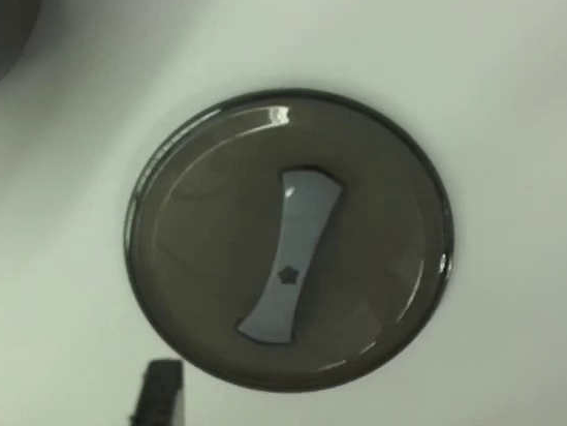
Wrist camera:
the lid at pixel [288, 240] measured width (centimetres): 11.1
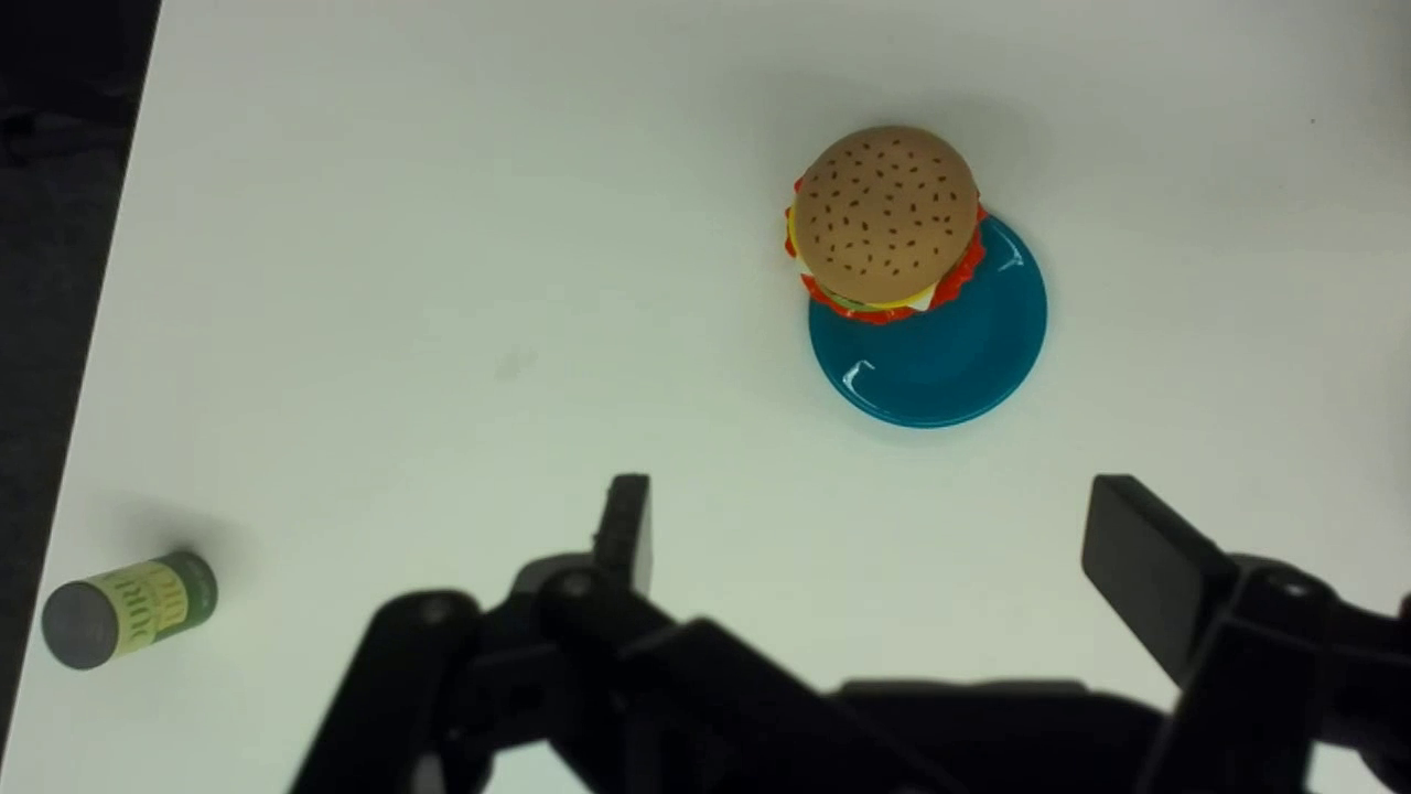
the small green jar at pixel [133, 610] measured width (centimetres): 4.2
